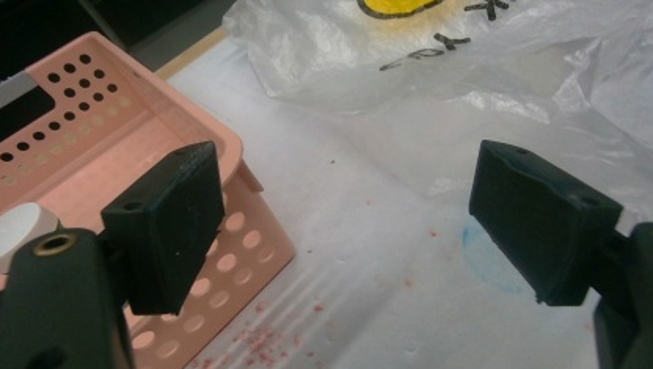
Would you say point <231, 328> lies more than 0.1 m from where the camera is?

Yep

Give me the range from the camera to point <43, 22>. Report lengths in m.

1.266 m

Give the depth of point <270, 24> relative to the camera. Report lengths in m.

0.318 m

Quick one: point <616, 310> nearer the lens than point <363, 206>?

Yep

